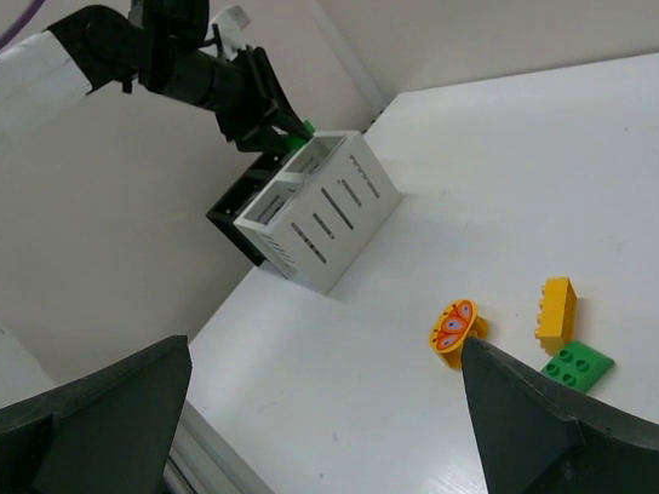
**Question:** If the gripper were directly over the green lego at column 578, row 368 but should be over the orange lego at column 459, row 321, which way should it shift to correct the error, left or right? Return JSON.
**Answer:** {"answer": "left"}

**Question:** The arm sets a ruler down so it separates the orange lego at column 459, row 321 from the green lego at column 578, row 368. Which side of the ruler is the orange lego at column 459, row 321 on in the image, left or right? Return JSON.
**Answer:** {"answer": "left"}

